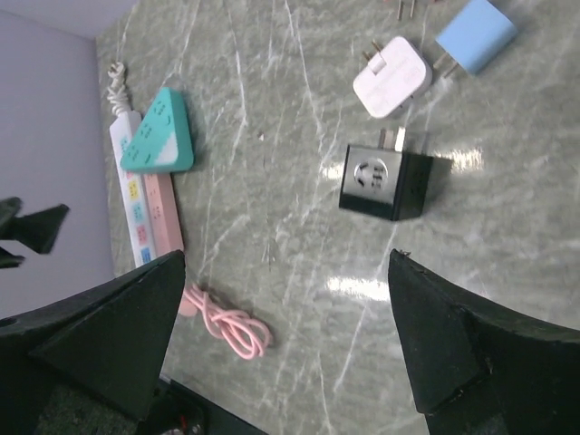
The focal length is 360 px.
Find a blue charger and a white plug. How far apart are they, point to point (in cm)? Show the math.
Blue charger: pixel (480, 31), depth ≈ 26.8 cm
White plug: pixel (395, 76), depth ≈ 32.5 cm
Difference across the image ≈ 5.1 cm
Depth difference = 32.5 − 26.8 = 5.7 cm
Straight-line distance = √(difference across the image² + depth difference²) = √(5.1² + 5.7²) = 7.6 cm
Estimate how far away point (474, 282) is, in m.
0.310
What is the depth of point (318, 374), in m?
0.433
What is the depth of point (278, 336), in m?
0.473
